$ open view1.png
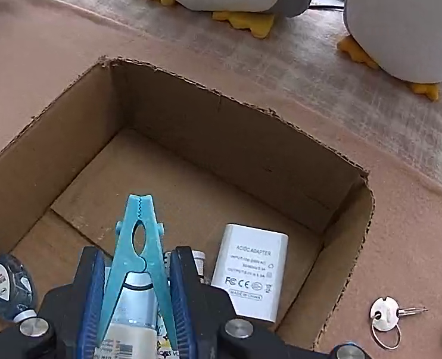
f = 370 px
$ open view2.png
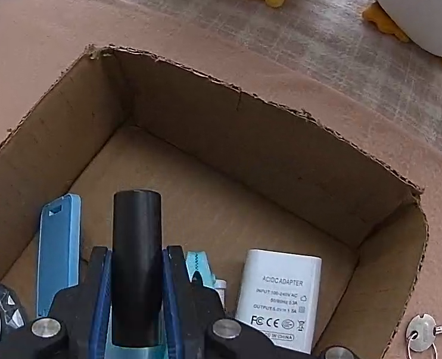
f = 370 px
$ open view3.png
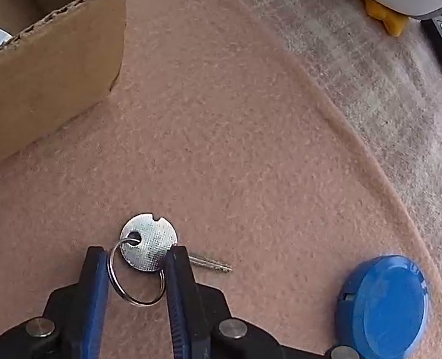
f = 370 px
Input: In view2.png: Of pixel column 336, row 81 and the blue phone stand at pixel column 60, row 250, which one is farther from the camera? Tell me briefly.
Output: Probably pixel column 336, row 81.
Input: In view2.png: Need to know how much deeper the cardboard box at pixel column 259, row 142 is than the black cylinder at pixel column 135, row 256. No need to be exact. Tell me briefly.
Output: Around 2 inches deeper.
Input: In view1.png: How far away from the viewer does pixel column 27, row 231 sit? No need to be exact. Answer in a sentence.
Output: It's about 8 inches away.
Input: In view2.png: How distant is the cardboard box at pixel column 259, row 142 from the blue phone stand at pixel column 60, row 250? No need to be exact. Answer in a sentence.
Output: It comes to 4 inches.
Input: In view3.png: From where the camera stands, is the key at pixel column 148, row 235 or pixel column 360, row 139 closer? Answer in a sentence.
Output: The closer one is the key at pixel column 148, row 235.
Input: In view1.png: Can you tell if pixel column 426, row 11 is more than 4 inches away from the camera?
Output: Yes
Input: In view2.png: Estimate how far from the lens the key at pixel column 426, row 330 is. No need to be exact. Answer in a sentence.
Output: The camera is 7 inches from the key at pixel column 426, row 330.
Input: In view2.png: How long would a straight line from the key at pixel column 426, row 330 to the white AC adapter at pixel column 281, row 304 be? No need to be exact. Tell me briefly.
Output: roughly 4 inches
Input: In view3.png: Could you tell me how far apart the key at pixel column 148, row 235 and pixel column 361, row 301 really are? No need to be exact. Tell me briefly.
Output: Just about 3 inches.
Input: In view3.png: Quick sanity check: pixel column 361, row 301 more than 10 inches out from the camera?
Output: No
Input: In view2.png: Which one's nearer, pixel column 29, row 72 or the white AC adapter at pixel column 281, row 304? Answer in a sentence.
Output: The white AC adapter at pixel column 281, row 304 sits closer.
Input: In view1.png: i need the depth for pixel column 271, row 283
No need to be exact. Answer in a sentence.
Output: It's about 7 inches away.
